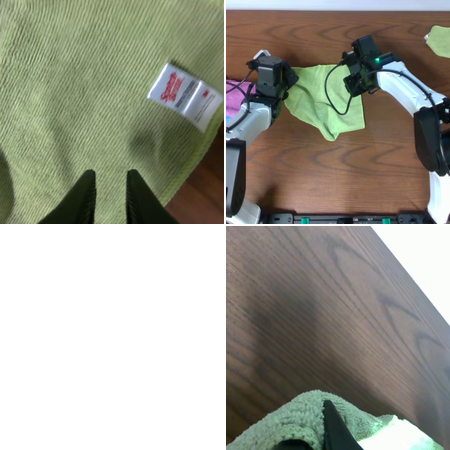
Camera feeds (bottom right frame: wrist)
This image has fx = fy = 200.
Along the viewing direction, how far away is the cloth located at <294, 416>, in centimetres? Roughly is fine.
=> Approximately 8cm
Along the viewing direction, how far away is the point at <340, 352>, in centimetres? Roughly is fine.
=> Approximately 23cm
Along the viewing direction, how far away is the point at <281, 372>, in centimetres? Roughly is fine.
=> Approximately 18cm
